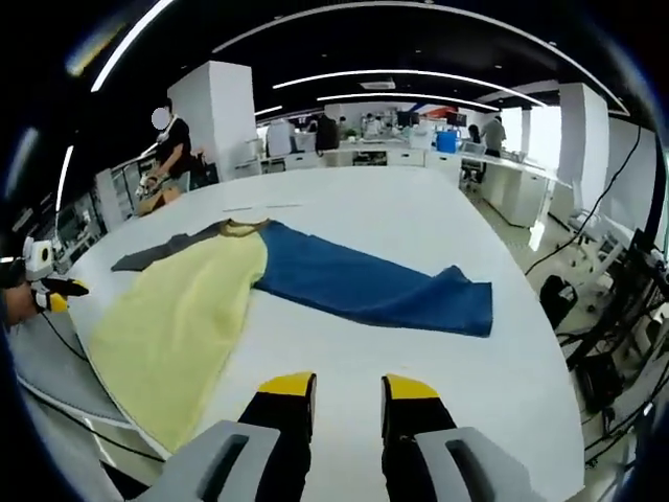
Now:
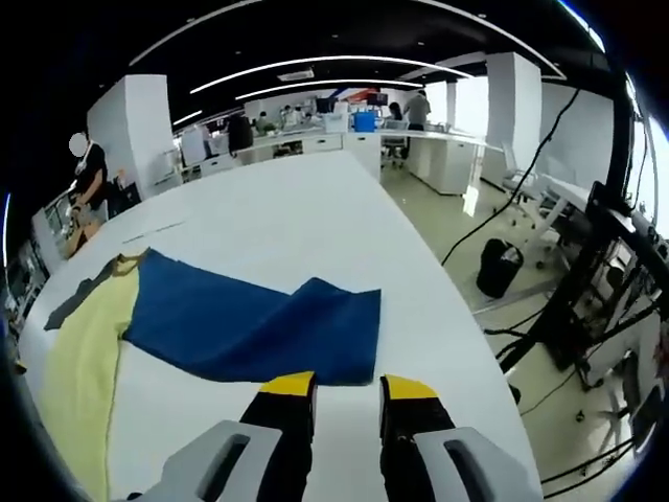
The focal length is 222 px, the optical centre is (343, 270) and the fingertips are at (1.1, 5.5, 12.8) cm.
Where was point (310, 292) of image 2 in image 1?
[449, 276]
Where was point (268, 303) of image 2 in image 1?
[411, 279]
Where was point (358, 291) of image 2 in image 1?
[474, 281]
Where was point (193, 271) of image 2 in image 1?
[329, 244]
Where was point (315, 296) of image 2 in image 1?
[451, 279]
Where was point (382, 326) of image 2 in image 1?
[493, 315]
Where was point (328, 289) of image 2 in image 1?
[460, 276]
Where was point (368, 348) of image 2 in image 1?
[482, 330]
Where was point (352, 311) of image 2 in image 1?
[471, 297]
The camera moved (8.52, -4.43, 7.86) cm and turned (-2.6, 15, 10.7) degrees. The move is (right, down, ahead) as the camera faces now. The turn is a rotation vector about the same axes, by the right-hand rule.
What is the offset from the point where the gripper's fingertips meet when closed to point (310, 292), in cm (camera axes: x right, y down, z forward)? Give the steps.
Match in image 1: (449, 276)
Lens distortion: too large to triangulate
Estimated depth ≈ 20.1 cm
Right of the camera = (x - centre x) · depth / focal length = (310 - 343) · 20.1 / 222 = -3.0 cm
Down from the camera = (y - centre y) · depth / focal length = (292 - 270) · 20.1 / 222 = 2.0 cm
Offset = (right, down, depth) - fingertips = (-3.0, 2.0, 20.1) - (1.1, 5.5, 12.8) = (-4.1, -3.5, 7.3) cm
Between the fingers? no
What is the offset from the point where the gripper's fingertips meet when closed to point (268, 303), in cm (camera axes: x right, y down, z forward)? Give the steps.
Match in image 1: (411, 279)
Lens distortion: too large to triangulate
Estimated depth ≈ 20.7 cm
Right of the camera ≈ -7.3 cm
Down from the camera ≈ 3.3 cm
Offset = (right, down, depth) - fingertips = (-7.3, 3.3, 20.7) - (1.1, 5.5, 12.8) = (-8.4, -2.2, 7.9) cm
Between the fingers? no
